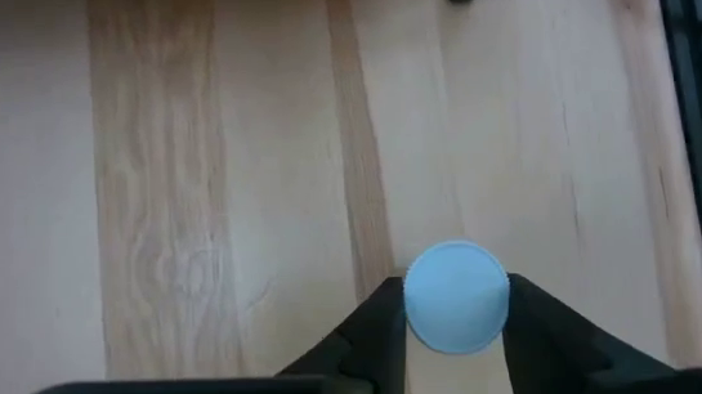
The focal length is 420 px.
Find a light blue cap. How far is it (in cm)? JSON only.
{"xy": [455, 283], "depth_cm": 9.9}
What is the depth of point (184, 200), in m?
0.151
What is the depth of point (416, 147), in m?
0.161
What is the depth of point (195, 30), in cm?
15.8
